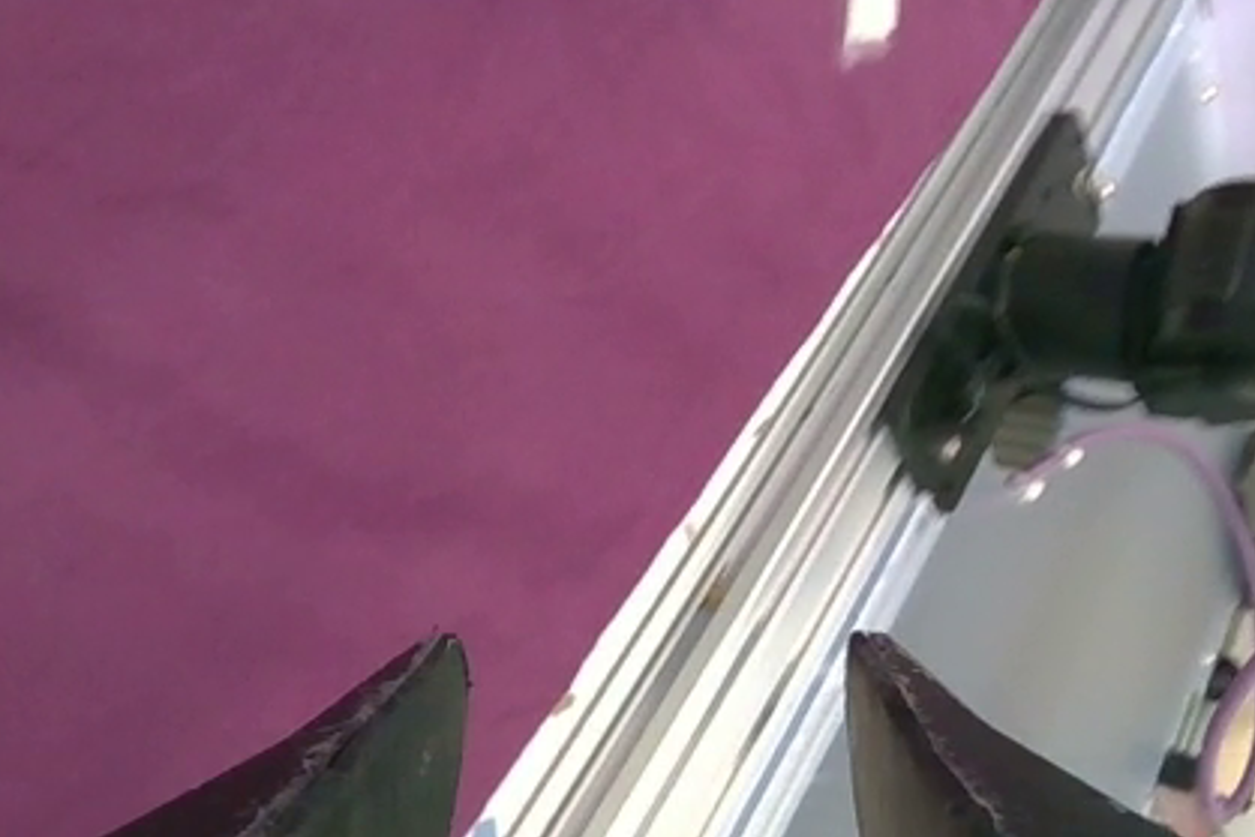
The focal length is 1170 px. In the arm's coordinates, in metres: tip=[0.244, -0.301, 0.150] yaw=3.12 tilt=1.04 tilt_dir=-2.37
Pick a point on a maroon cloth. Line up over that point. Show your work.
Maroon cloth: pixel (313, 154)
Going straight down, the gripper lands at: (145, 490)
Gap right in the image ≈ 0.042 m
Gap up in the image ≈ 0.068 m
Image right, in the arm's axes = (cos(yaw), sin(yaw)) = (cos(3.12), sin(3.12)) = (-1.000, 0.022)
Image up, in the arm's axes = (-sin(yaw), cos(yaw)) = (-0.022, -1.000)
Move = gap right × image right + gap up × image up = 0.042 × (-1.000, 0.022) + 0.068 × (-0.022, -1.000) = (-0.043, -0.067) m
Target = tip + move = (0.244, -0.301) + (-0.043, -0.067) = (0.201, -0.368) m
Length of the move = √((-0.043)² + (-0.067)²) = 0.080 m
Already lined up (within 0.02 m)? 0.080 ≥ 0.02, so no
